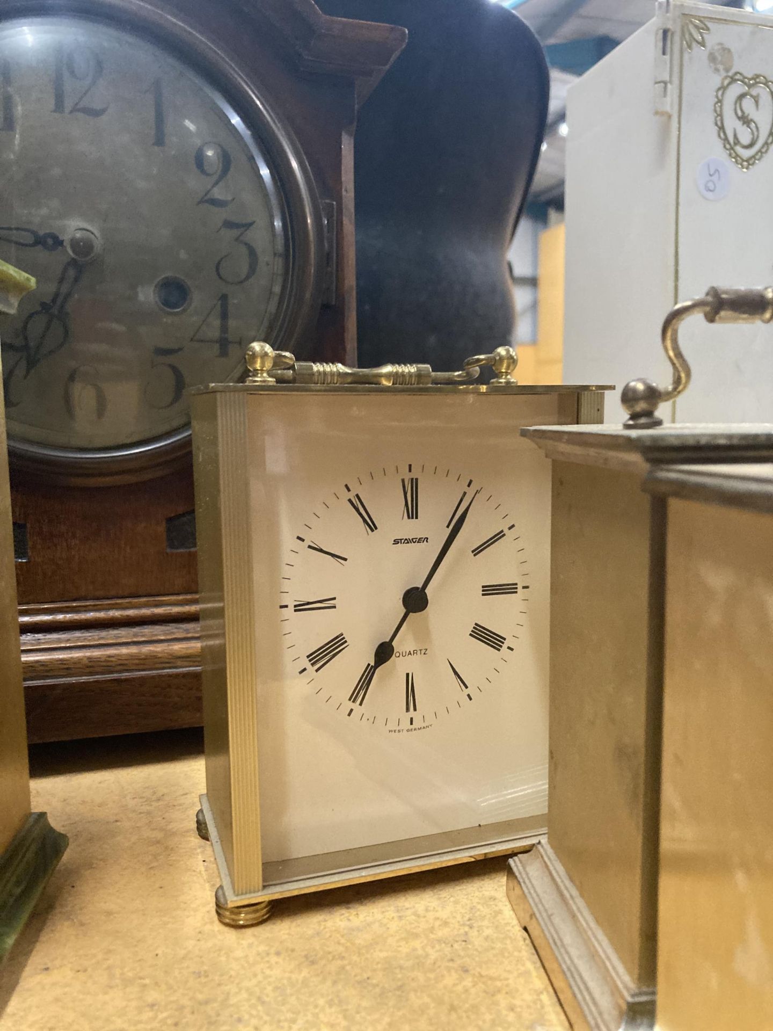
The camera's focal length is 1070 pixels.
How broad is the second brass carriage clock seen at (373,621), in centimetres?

I'd estimate 9.5 centimetres.

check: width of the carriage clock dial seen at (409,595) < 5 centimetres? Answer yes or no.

no

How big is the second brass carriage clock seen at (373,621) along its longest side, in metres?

0.143 metres or so.

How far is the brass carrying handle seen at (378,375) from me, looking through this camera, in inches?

It's about 11.6 inches away.

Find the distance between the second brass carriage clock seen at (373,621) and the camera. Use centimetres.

It's about 29.5 centimetres away.

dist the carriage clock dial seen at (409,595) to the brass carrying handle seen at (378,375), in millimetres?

About 61 millimetres, straight-line.

